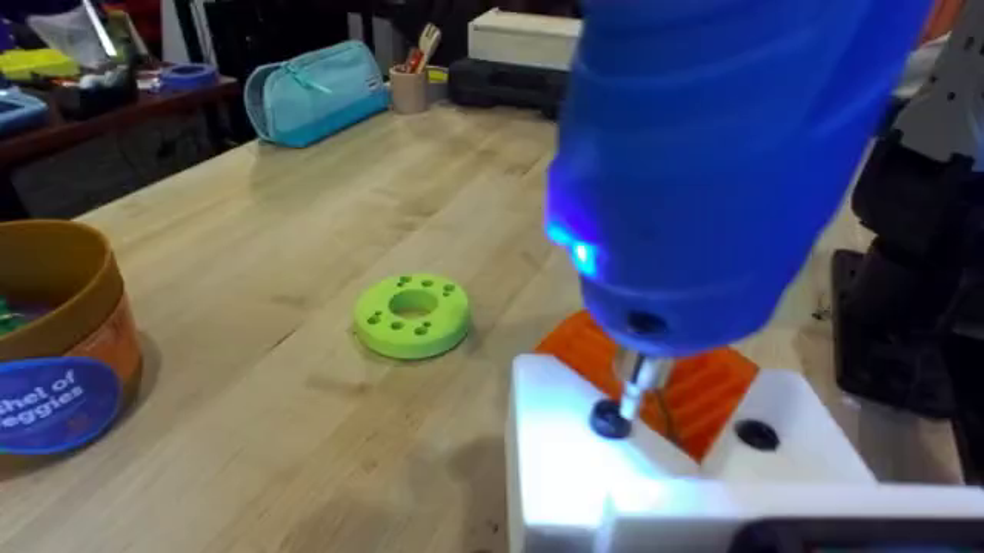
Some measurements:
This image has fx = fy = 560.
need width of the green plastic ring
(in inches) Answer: Somewhere near 3.3 in.
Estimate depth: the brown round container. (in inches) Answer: Looks like 14.7 in.
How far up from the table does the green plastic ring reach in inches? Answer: Its top is 0.8 in up.
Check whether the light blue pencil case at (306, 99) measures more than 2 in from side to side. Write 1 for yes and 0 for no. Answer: 1
